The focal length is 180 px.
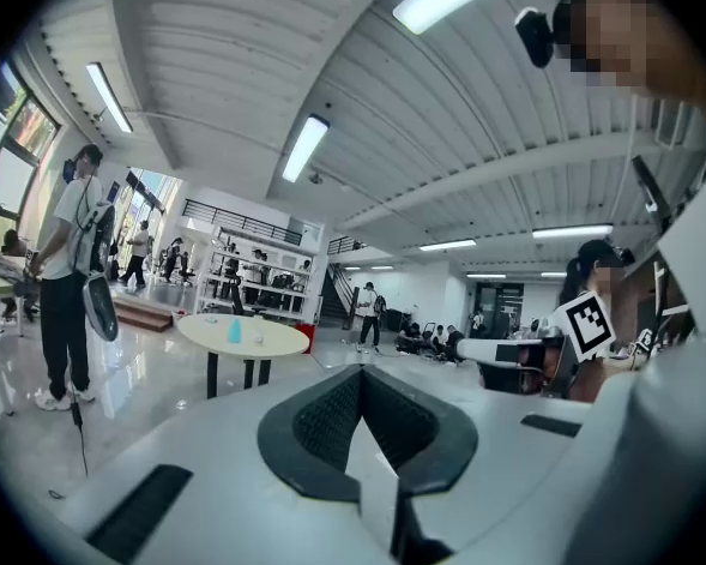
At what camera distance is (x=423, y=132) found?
1.453 m

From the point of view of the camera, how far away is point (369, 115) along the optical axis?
4.568 ft

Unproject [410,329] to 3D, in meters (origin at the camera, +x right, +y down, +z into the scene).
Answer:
(1.574, 1.291, 4.748)

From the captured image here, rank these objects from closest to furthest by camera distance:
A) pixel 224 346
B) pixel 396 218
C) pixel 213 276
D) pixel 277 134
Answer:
pixel 224 346 → pixel 277 134 → pixel 213 276 → pixel 396 218

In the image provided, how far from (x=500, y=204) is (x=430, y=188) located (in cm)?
115.3

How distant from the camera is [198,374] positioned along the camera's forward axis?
160.5 cm

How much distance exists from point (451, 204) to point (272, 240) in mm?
3111

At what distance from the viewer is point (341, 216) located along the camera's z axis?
13.158 feet

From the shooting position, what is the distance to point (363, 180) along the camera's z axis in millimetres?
2530

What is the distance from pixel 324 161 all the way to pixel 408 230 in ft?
8.211

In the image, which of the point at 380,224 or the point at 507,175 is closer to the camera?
the point at 507,175

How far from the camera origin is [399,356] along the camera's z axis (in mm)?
3999

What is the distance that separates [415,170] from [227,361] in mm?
3585

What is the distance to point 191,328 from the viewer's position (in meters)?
0.954

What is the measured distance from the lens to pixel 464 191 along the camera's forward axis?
216.6 cm

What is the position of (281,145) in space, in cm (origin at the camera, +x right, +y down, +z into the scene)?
(-86.6, -162.6, 176.7)

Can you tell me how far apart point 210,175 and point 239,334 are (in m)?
3.447

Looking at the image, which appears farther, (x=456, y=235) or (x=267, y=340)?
(x=456, y=235)

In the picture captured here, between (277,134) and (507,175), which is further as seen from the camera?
(277,134)

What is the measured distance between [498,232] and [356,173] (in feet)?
9.546

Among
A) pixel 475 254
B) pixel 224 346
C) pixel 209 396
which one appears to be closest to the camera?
pixel 224 346

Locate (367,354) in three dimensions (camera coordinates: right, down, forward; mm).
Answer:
(314, 1598, 3846)

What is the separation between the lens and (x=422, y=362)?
3.712 m
